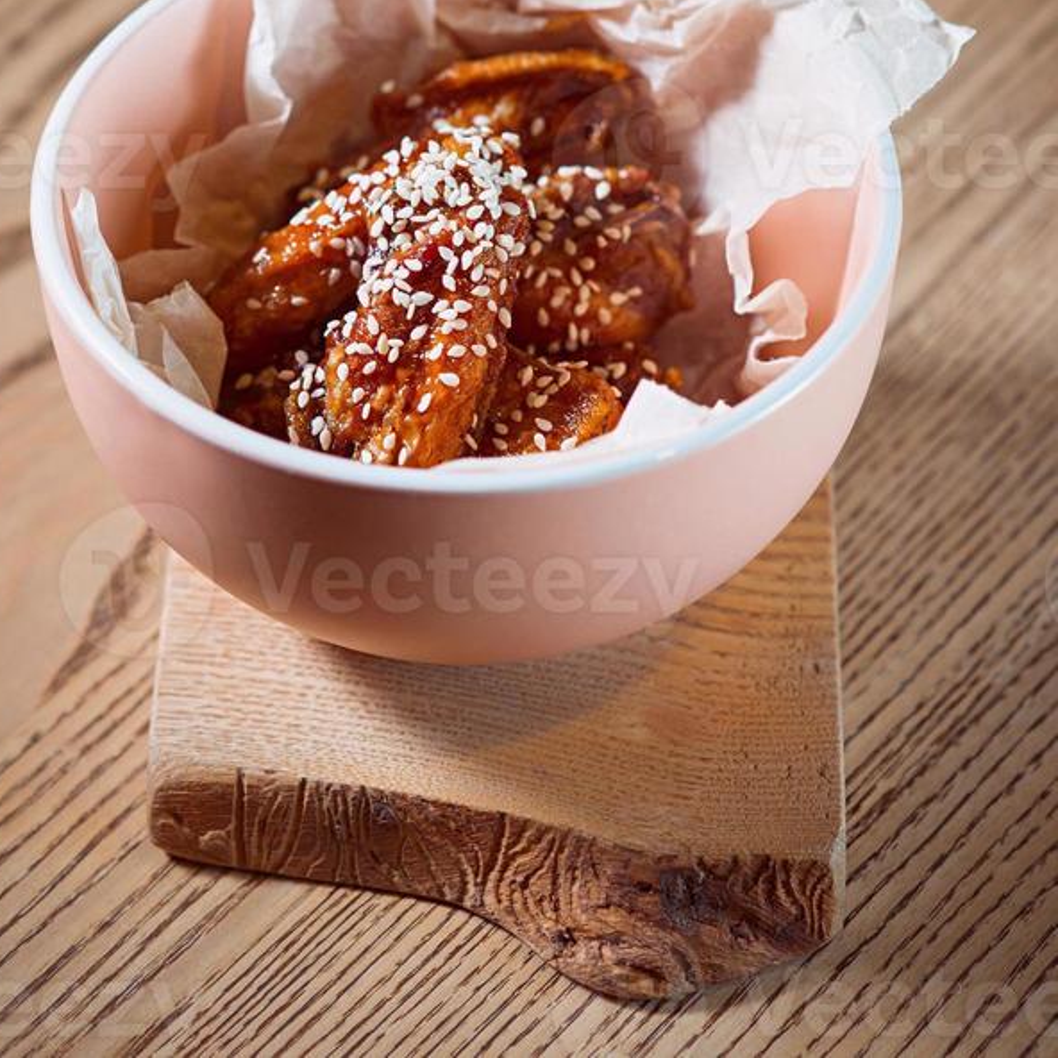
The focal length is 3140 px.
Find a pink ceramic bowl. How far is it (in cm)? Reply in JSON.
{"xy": [433, 524], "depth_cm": 50.6}
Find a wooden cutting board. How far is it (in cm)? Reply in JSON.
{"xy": [535, 772], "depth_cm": 55.3}
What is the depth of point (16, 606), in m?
0.613
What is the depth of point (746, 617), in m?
0.578
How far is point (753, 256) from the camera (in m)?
0.593
